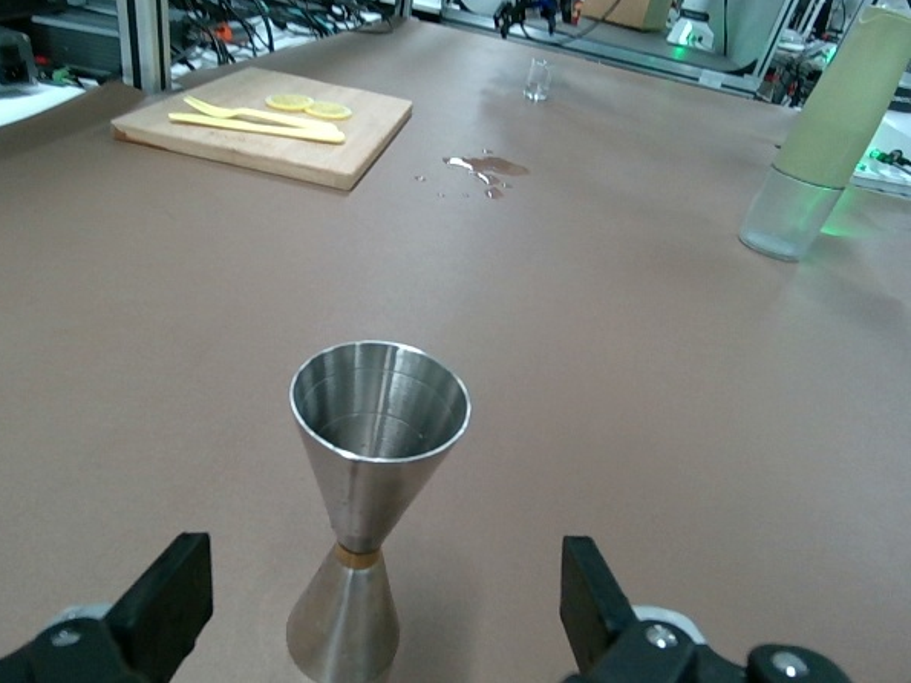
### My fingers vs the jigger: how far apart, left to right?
0.4 centimeters to the left

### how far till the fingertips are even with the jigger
1.6 centimeters

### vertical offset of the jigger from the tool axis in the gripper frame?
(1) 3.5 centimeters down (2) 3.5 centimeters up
2

